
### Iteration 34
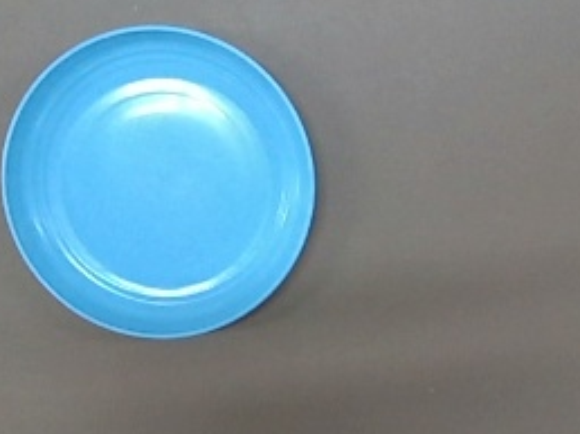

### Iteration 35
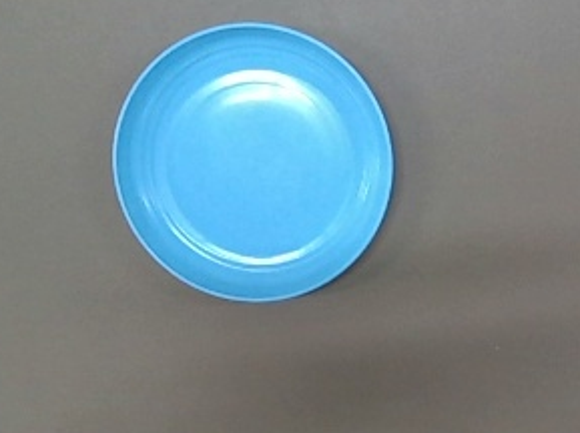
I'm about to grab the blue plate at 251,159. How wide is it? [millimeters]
199 millimeters

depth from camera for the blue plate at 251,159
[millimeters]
566 millimeters

